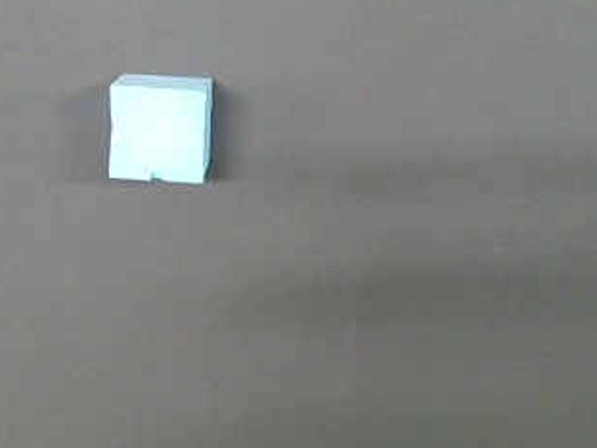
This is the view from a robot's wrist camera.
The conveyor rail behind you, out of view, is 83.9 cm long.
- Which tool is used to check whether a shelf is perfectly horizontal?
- A spirit level
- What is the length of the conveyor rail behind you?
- 83.9 cm
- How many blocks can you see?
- There is one block.
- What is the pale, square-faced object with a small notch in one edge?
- It looks like a light blue block.
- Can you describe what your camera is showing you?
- A small light blue block sits on an otherwise bare, dull grey surface.
